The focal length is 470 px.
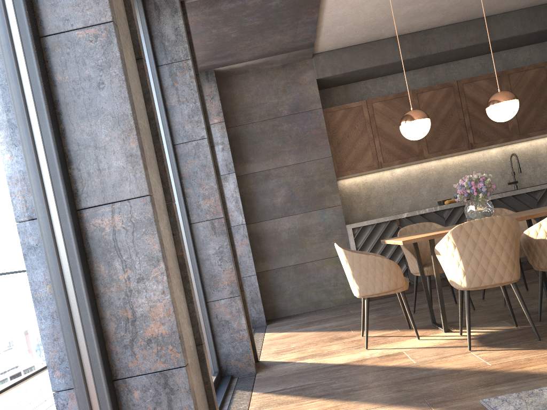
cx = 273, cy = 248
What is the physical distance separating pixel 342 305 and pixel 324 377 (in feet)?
8.76

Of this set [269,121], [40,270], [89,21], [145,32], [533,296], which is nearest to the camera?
[40,270]

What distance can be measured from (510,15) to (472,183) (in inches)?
129

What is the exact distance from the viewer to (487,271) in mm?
2994

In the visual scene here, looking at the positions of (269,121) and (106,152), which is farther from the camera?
(269,121)

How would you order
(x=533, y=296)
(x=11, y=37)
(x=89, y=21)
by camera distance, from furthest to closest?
(x=533, y=296) → (x=89, y=21) → (x=11, y=37)

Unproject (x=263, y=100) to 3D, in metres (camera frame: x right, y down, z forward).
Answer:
(-0.12, -1.80, 5.72)

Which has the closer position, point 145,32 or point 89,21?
point 89,21

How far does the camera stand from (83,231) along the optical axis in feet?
5.32

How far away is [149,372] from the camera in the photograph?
5.34 ft

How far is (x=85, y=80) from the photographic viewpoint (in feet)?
5.27

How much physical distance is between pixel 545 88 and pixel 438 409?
16.7ft

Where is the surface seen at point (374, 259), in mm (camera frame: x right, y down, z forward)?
(752, 85, 3503)

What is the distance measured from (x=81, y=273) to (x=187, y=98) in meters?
2.28

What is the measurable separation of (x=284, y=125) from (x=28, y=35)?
14.3ft

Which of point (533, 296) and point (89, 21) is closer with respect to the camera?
point (89, 21)

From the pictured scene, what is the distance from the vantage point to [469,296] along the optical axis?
10.2 feet

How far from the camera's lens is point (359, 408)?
2493 millimetres

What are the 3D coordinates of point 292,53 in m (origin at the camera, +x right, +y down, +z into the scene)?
(0.22, -2.23, 5.41)

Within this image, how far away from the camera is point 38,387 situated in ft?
4.11

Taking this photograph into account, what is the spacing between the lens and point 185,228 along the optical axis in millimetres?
3470

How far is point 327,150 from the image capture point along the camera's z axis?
18.7ft

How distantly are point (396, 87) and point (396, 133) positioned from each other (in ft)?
2.46
